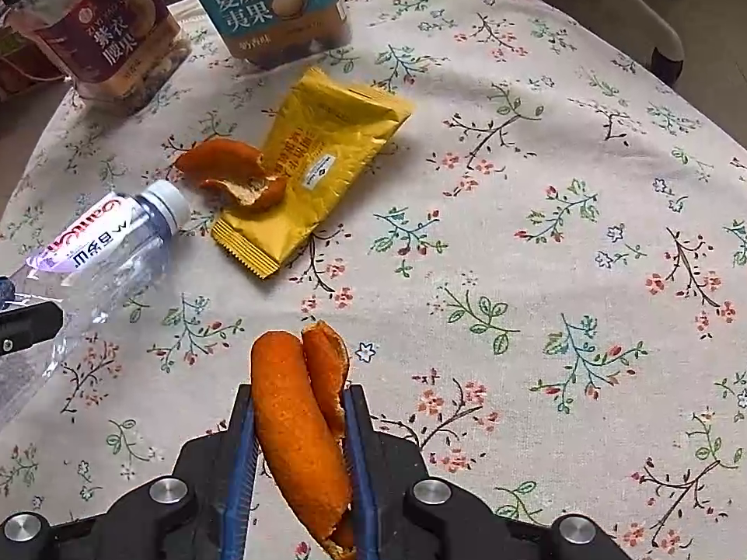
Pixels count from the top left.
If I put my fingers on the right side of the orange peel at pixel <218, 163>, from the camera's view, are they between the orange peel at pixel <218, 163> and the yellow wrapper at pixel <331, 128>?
yes
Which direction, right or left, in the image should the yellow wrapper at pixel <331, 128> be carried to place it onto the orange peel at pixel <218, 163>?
left
